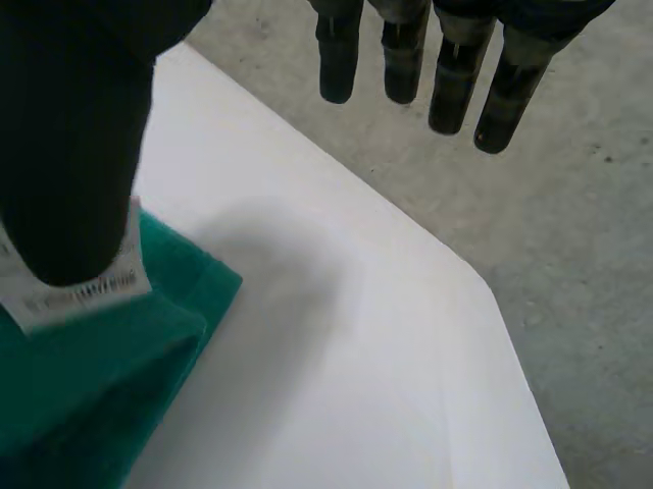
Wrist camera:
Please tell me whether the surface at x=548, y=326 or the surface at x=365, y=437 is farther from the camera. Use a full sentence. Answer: Depth comparison of the surface at x=548, y=326 and the surface at x=365, y=437: the farther is the surface at x=548, y=326.
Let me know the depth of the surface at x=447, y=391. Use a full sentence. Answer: Relative to the camera, the surface at x=447, y=391 sits at a depth of 10.5 in.
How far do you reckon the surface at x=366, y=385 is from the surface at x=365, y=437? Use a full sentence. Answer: Measured in 3D, the distance from the surface at x=366, y=385 to the surface at x=365, y=437 is 1.4 in.
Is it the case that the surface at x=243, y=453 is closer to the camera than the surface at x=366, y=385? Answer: Yes.
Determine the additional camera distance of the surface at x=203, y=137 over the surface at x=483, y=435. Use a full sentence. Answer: Behind the surface at x=483, y=435, at a greater camera distance, sits the surface at x=203, y=137, by 3.0 in.
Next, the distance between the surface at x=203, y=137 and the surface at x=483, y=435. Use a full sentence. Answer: The real-world distance between the surface at x=203, y=137 and the surface at x=483, y=435 is approximately 11.7 in.
